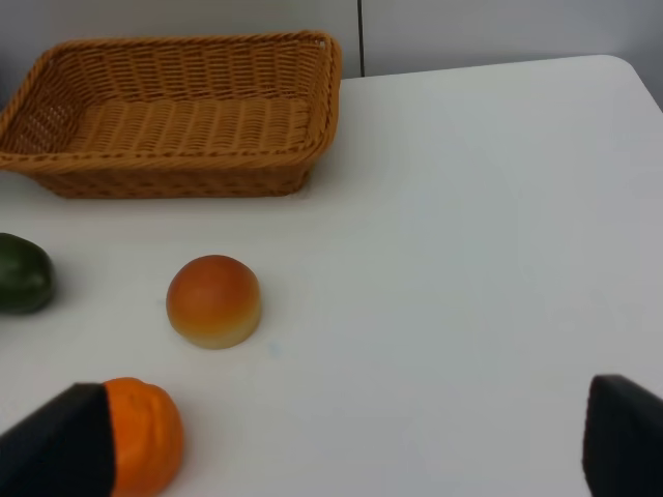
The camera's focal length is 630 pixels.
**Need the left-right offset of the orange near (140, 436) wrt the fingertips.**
Just about 0.102 m left.

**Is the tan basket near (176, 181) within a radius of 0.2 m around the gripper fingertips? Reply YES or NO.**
NO.

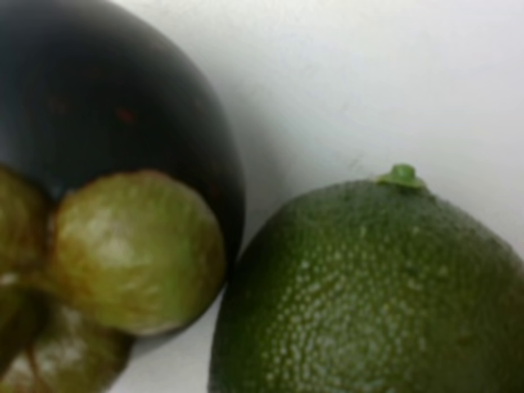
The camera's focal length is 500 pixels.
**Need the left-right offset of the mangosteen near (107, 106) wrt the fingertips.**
Just about 0.026 m left.

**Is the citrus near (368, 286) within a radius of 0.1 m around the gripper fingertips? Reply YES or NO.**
YES.

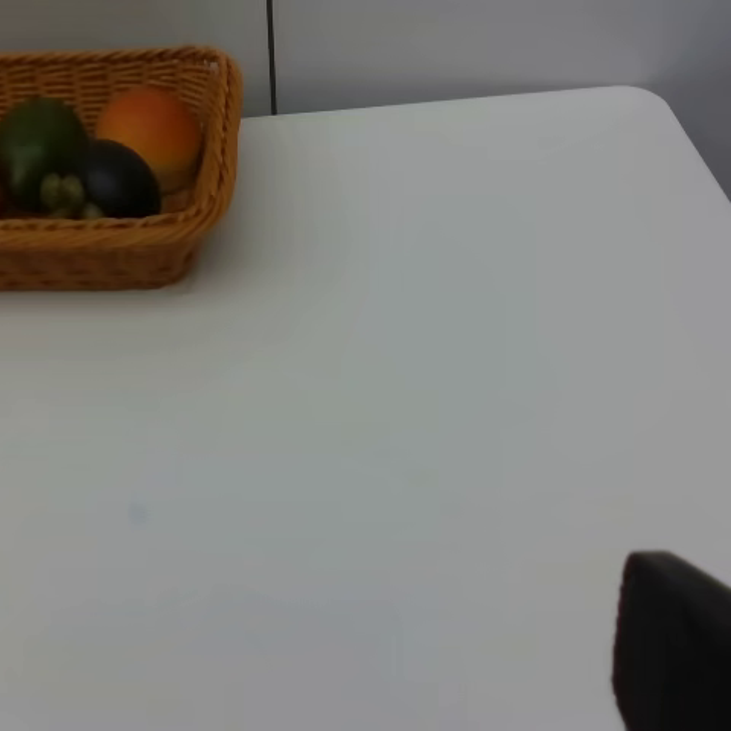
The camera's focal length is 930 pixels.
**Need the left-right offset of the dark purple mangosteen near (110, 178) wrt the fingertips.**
Just about 0.066 m left.

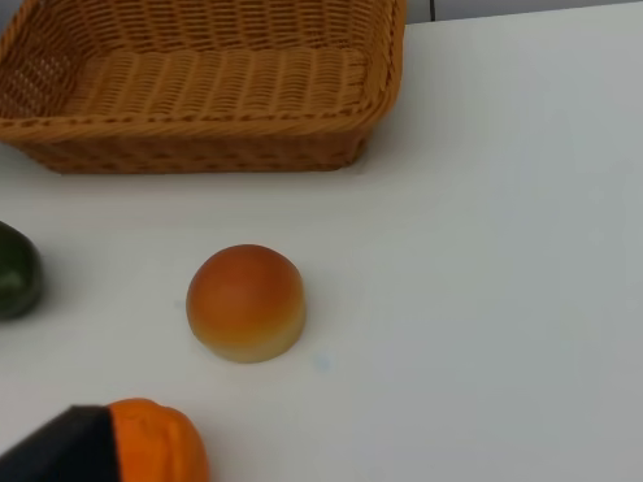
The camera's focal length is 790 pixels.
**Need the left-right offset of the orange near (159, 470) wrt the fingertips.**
Just about 0.100 m left.

